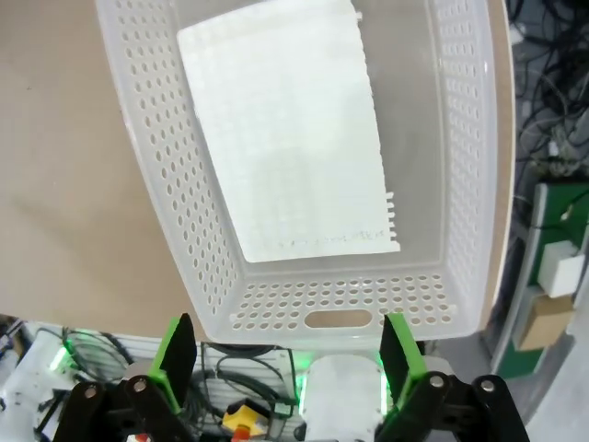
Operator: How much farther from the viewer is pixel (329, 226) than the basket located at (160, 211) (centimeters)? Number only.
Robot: 7.0
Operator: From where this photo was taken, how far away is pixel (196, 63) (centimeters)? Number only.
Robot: 22.4
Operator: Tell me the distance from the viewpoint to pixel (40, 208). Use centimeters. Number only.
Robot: 33.0
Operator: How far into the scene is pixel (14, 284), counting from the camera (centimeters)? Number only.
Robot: 43.3
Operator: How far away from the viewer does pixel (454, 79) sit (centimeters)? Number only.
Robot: 18.5
